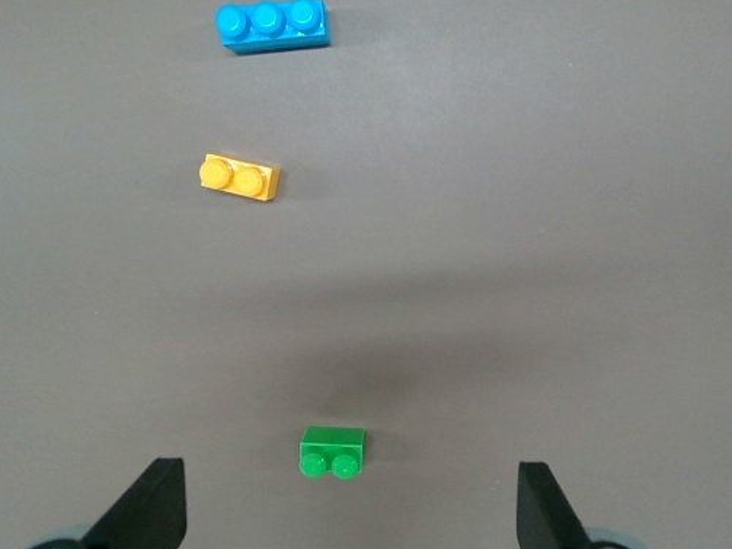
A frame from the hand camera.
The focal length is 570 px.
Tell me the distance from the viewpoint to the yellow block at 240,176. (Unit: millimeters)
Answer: Looks like 514 millimeters.
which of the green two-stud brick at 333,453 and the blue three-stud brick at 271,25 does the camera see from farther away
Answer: It's the green two-stud brick.
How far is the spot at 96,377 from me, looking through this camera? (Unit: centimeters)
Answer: 61.0 centimeters from the camera.
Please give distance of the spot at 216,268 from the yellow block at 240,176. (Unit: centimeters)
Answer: About 11.1 centimeters.
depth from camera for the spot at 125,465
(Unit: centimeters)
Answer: 62.8 centimeters or so.
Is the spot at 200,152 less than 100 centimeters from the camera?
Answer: Yes.
